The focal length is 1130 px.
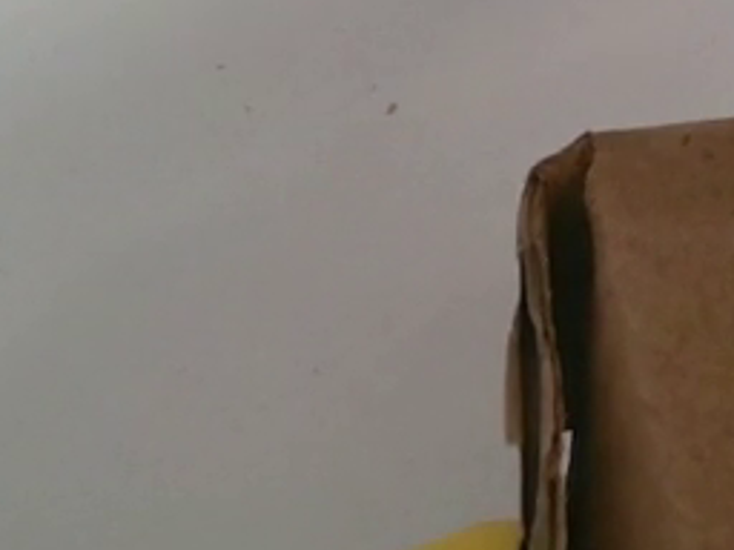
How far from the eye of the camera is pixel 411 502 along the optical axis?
0.155 meters

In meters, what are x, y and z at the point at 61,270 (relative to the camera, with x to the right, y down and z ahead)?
(-0.045, -0.001, 0.180)

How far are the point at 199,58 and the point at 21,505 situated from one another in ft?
0.259

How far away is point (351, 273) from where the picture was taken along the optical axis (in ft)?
0.570

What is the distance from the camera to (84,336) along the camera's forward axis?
173mm

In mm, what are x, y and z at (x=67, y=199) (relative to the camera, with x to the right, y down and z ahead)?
(-47, -12, 186)

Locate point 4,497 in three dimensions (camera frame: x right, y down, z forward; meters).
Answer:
(-0.047, 0.029, 0.163)

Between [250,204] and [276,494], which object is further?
[250,204]

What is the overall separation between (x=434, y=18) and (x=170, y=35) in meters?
0.046

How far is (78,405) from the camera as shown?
168 mm

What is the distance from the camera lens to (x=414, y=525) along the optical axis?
0.504 ft

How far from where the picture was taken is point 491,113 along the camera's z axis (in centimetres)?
18.6

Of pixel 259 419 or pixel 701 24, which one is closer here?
pixel 259 419

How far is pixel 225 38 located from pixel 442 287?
6.4 cm

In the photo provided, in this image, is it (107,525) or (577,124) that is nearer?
(107,525)

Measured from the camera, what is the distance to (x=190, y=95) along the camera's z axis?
0.639 ft

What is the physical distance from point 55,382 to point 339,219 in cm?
4.7

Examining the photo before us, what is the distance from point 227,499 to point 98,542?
1.7 centimetres

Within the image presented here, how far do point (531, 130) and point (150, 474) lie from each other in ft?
0.257

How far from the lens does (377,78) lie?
7.58 inches

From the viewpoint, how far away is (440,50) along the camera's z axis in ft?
0.637
